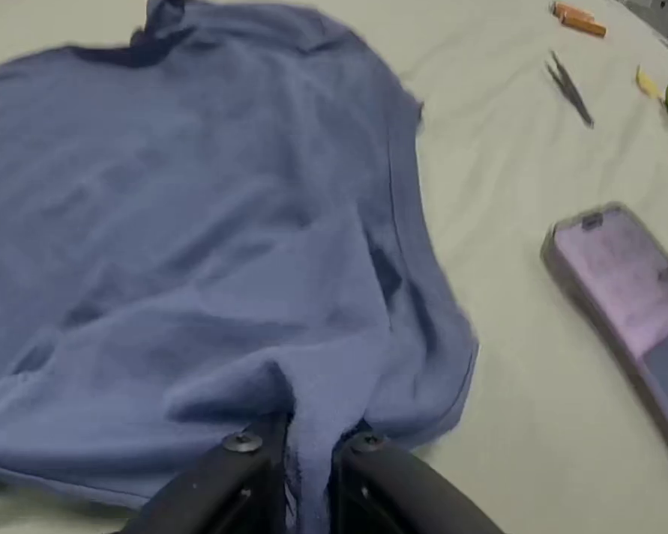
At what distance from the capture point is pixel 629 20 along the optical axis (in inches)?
22.49

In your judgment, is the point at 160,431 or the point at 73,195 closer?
the point at 160,431

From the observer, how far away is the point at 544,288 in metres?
0.224

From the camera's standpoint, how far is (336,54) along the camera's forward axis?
0.359 m

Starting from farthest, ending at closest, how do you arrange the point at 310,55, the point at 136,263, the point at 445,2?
the point at 445,2, the point at 310,55, the point at 136,263

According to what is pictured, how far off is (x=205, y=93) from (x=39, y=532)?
1.072 feet

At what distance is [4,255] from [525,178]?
1.192ft

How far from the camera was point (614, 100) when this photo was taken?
0.357 meters

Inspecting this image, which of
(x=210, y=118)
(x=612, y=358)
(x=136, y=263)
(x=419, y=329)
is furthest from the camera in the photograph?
(x=210, y=118)

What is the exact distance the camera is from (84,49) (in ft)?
1.254

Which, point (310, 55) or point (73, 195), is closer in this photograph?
point (73, 195)

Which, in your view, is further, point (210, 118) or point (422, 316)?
point (210, 118)

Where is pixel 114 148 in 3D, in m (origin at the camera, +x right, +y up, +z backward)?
(-0.170, 0.090, -0.293)

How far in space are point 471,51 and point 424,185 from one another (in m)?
0.232

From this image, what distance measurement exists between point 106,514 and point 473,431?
15.3 cm

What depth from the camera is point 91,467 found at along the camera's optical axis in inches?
4.53

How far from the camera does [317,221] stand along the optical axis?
0.767ft

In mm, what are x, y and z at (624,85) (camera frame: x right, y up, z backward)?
(335, 199, -384)

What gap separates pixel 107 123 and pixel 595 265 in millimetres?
375

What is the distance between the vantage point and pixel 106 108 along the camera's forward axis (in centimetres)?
32.8

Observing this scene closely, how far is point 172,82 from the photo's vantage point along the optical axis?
34.5cm

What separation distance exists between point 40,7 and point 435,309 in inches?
34.63

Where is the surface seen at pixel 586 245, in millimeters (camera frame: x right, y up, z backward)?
(149, 10, -224)
